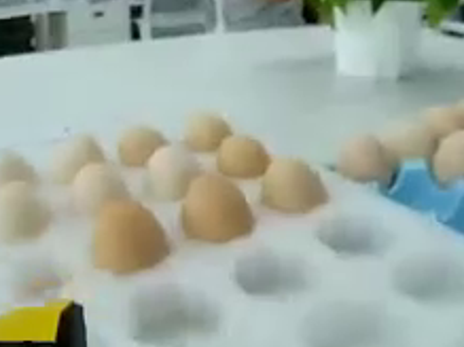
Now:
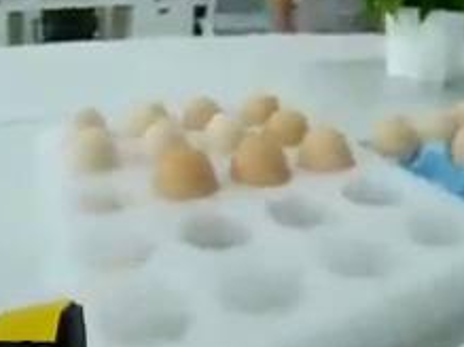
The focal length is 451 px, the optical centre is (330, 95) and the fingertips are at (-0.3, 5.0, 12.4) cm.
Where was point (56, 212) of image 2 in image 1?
out of view
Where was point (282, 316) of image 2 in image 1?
out of view
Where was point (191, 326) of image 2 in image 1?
out of view
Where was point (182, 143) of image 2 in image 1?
[120, 192]
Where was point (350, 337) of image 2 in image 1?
out of view
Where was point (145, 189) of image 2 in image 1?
[81, 258]
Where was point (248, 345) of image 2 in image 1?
out of view
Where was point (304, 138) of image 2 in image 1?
[265, 171]
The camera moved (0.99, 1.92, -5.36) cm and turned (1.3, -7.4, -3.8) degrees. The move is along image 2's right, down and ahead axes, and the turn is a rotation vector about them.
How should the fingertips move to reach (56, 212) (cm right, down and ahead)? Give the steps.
Same point in image 1: out of view, so can't triangulate
Estimated depth ≈ 21.0 cm
Right of the camera ≈ -15.2 cm
Down from the camera ≈ 6.5 cm
From the fingertips = (right, down, depth) - fingertips = (-15.2, 6.5, 21.0) - (-0.3, 5.0, 12.4) = (-14.9, 1.5, 8.6) cm
If I closed now, would that point be between the fingertips? no
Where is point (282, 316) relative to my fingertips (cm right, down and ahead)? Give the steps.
Same point in image 1: out of view, so can't triangulate
Estimated depth ≈ 16.6 cm
Right of the camera ≈ -1.9 cm
Down from the camera ≈ 8.9 cm
From the fingertips = (right, down, depth) - fingertips = (-1.9, 8.9, 16.6) - (-0.3, 5.0, 12.4) = (-1.6, 3.9, 4.2) cm
If I closed now, would that point be between the fingertips? no
